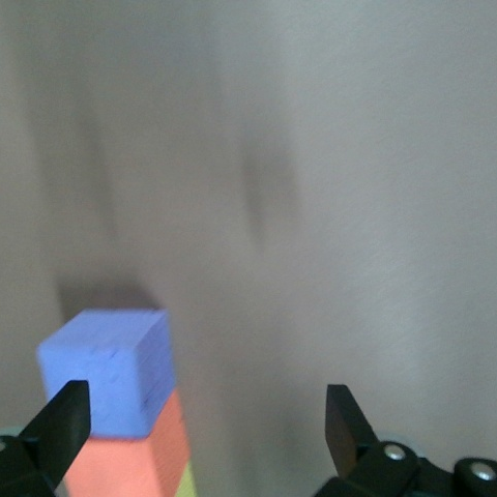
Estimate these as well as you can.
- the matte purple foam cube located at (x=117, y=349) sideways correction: 56 mm to the left
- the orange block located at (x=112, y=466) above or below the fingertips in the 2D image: below
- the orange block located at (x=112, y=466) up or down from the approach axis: down
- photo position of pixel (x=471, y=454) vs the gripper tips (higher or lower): lower
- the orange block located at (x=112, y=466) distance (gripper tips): 123 mm
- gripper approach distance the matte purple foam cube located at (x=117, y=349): 64 mm
